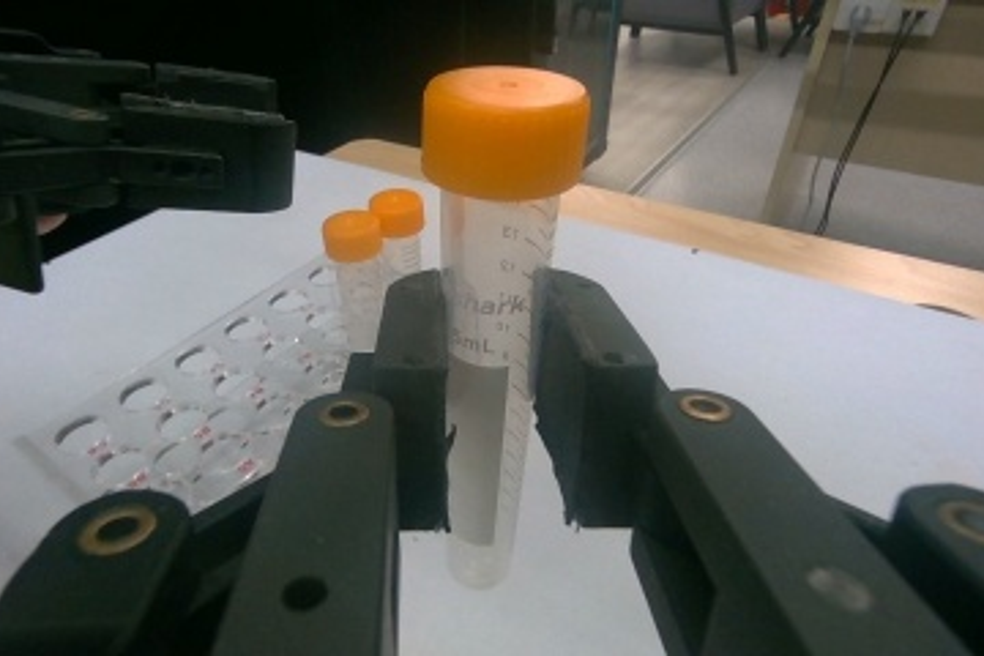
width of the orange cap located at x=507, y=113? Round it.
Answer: About 0.02 metres.
